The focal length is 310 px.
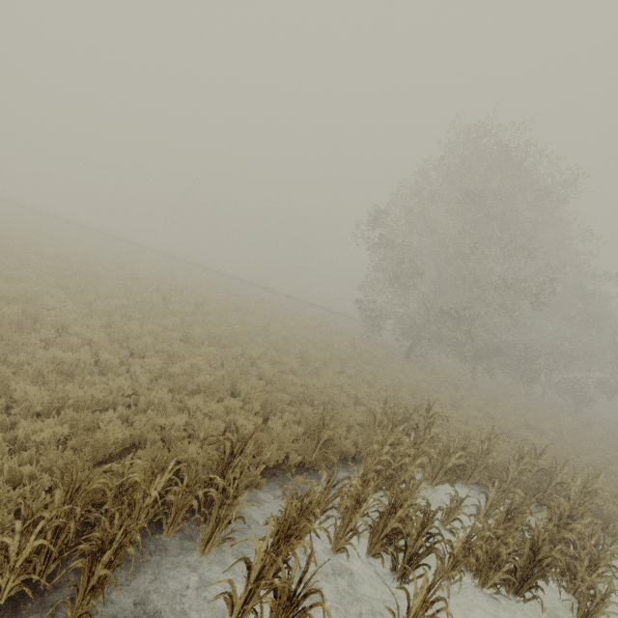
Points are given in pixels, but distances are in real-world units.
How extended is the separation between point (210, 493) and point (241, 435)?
2964 millimetres

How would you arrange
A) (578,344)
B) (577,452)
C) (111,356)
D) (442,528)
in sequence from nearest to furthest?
(442,528), (111,356), (577,452), (578,344)

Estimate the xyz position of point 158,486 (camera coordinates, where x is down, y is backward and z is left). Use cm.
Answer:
(247, -431, 210)

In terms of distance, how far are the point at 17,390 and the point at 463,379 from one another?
26.9 meters

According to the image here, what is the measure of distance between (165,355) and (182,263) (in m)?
26.1

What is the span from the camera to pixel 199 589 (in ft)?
14.0

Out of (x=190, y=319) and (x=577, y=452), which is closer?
(x=190, y=319)

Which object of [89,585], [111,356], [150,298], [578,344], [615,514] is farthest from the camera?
[578,344]

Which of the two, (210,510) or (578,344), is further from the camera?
(578,344)

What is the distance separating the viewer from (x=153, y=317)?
13.3 m

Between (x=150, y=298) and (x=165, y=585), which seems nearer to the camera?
(x=165, y=585)

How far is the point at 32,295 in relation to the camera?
1047 cm

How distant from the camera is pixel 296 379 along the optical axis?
11.6 metres

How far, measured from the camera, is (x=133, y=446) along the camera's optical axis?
617 cm

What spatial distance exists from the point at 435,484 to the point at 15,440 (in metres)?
9.51

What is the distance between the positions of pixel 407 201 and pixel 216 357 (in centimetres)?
1977

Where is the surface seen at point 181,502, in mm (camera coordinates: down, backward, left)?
(2834, -4523, 1873)

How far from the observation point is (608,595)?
573cm

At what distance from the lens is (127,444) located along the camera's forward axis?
6.07 metres

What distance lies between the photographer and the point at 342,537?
547cm

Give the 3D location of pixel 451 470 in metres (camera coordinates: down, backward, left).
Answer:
(4.65, -8.88, -4.09)

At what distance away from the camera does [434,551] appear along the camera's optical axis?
17.0 feet
